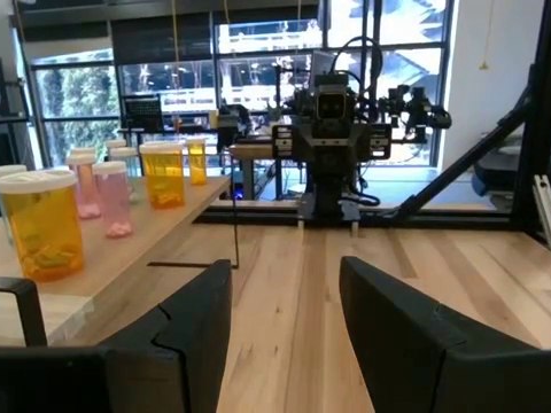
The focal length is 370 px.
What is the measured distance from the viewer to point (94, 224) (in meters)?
0.345

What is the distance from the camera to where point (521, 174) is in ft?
2.332

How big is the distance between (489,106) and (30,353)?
5.169 metres

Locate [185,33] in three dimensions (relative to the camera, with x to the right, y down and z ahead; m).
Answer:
(-1.085, -2.067, 4.382)

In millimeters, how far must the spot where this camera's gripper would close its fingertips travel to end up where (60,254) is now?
187

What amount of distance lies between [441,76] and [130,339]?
16.620 ft

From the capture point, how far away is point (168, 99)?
4554 millimetres

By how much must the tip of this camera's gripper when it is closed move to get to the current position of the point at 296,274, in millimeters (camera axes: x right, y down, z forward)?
(28, 83, 455)

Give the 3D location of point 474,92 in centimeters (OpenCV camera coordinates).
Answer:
(227.3, -131.1, 441.0)

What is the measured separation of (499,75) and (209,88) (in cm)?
332.7

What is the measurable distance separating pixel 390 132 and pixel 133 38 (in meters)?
4.723

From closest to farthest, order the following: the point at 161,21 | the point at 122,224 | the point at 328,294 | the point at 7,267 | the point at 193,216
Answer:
1. the point at 7,267
2. the point at 122,224
3. the point at 193,216
4. the point at 328,294
5. the point at 161,21

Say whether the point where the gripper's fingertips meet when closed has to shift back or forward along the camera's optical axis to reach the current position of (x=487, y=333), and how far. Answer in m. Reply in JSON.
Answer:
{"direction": "back", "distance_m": 0.045}

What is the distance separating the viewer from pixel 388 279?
0.294 ft

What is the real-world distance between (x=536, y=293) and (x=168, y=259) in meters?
0.536

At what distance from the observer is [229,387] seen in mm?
342

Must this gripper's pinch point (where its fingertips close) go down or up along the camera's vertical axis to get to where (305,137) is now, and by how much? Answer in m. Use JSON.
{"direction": "up", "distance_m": 0.123}

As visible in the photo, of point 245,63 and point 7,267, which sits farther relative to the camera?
point 245,63

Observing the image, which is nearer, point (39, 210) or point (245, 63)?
point (39, 210)

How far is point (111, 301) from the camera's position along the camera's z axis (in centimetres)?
22.9

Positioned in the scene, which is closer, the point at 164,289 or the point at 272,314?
the point at 272,314

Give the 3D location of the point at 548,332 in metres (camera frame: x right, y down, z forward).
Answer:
(0.299, 0.139, 0.426)

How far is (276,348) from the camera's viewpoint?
39.8 centimetres

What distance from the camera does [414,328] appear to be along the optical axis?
6.7cm

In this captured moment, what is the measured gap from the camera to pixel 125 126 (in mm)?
4486

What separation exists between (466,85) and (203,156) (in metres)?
4.712

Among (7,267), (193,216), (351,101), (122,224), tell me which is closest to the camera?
(7,267)
